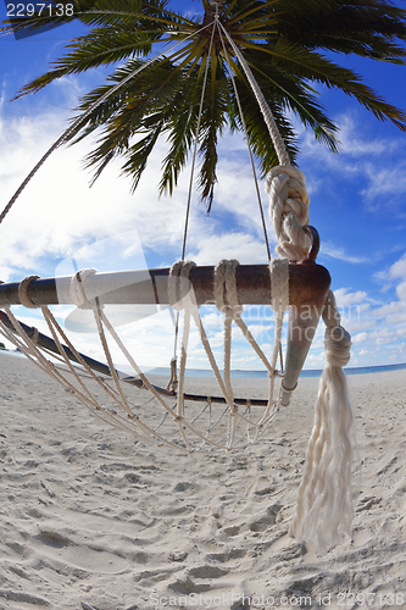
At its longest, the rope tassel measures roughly 34.9 centimetres.
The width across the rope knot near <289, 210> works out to 5.4 centimetres.
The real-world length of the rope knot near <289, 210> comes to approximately 13.5 centimetres.
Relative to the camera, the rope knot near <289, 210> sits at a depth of 54.5 centimetres.
